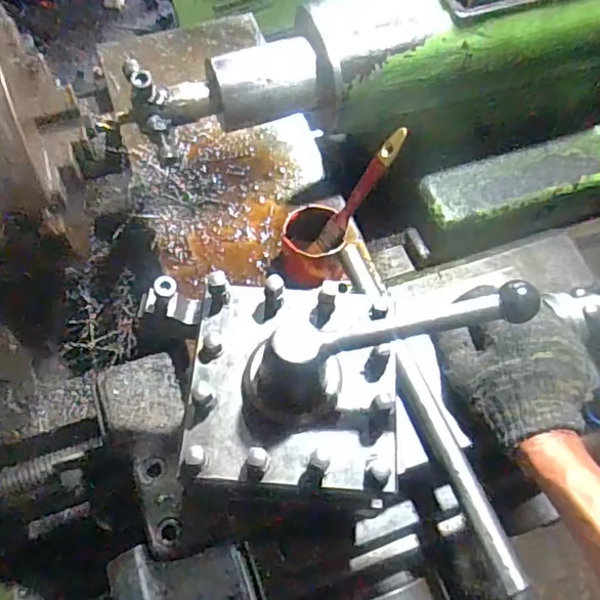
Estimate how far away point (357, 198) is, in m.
0.54
